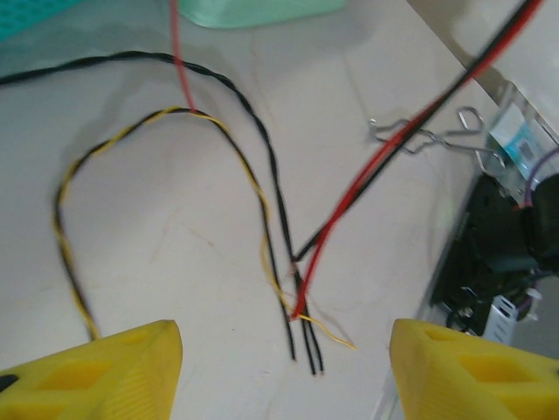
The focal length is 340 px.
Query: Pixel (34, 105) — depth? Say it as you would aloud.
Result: two hundred thirty-two millimetres
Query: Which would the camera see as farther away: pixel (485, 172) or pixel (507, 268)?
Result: pixel (485, 172)
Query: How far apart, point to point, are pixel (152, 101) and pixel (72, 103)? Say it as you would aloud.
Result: fifty-five millimetres
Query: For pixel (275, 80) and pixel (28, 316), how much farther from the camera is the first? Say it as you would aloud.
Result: one hundred twenty-nine millimetres
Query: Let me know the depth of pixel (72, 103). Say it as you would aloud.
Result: two hundred forty-two millimetres
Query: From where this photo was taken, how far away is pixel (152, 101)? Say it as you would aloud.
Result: two hundred sixty-nine millimetres
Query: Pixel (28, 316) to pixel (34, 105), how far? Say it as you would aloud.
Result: one hundred thirty-nine millimetres
